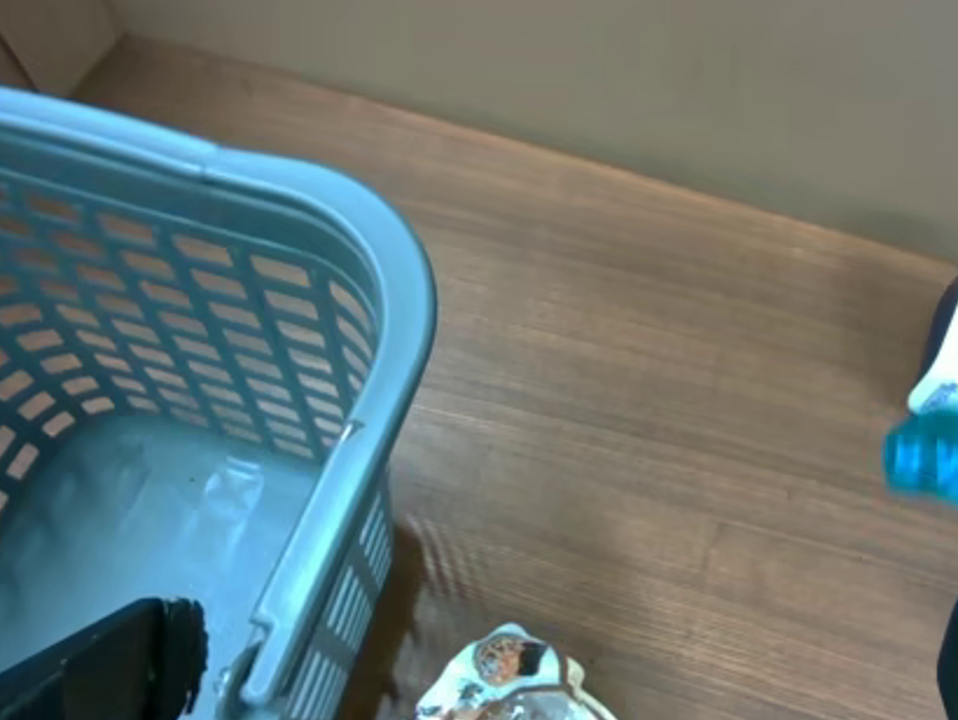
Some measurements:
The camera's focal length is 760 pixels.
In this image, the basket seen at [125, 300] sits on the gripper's left.
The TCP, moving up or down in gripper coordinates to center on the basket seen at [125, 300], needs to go 6.1 cm down.
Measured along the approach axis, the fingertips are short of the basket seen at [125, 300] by 28.2 cm.
